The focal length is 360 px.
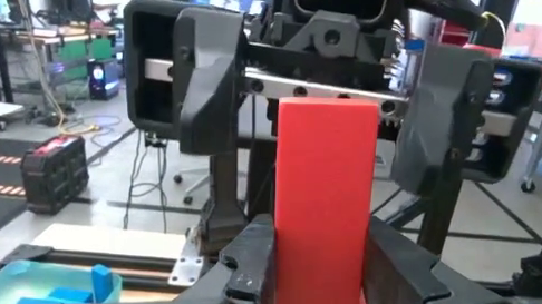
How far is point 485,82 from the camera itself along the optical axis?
14.2 cm

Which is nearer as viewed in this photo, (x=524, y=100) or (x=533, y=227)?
(x=524, y=100)

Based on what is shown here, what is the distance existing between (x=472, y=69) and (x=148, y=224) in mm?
2489

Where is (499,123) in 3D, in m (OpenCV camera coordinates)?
(0.103, -0.013, 0.158)

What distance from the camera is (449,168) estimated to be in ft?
0.491

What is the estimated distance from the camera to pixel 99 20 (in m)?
5.083

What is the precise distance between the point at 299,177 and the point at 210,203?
0.519 meters

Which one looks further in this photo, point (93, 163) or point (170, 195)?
point (93, 163)

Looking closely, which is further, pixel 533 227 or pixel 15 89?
pixel 15 89

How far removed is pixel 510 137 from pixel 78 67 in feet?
18.750

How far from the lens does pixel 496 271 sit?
2.096 m

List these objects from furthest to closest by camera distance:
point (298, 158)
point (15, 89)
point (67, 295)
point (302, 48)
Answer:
point (15, 89)
point (67, 295)
point (302, 48)
point (298, 158)

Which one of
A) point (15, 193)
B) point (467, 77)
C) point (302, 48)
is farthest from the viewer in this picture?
point (15, 193)

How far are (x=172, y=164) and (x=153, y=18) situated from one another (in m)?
3.277

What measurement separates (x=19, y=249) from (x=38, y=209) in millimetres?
2075

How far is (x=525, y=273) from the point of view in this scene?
64.8 centimetres

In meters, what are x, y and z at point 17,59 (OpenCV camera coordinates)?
(-2.918, -1.061, 4.363)

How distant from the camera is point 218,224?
58.6cm

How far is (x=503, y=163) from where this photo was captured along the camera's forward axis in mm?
164

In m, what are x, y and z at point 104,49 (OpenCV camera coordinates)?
(-2.345, -1.441, 5.301)

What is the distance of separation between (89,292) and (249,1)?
4.107ft

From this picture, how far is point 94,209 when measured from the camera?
8.395ft

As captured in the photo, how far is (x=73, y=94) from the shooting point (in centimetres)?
500.5
